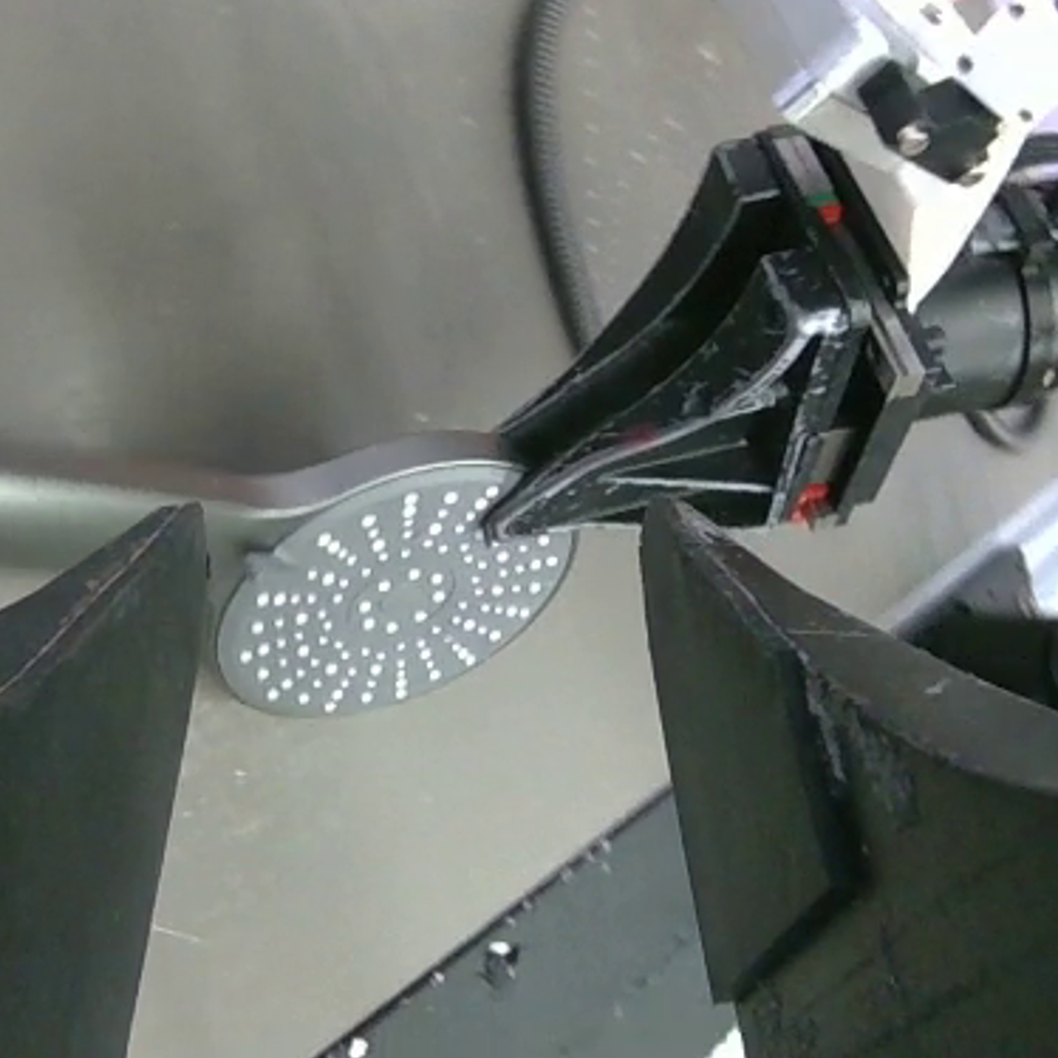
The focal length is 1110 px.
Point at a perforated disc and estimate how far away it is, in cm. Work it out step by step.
Position in the image: (383, 598)
Endpoints: (233, 691), (483, 537)
Size in pixels = √((483 − 233)² + (691 − 537)²) = 294 px
Real size ≈ 8.8 cm
Depth = focal length × real size / size in pixels = 1110 × 8.8 / 294 = 33.2 cm
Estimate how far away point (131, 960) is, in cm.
11.6
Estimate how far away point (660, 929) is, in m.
0.470
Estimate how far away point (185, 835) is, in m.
0.350
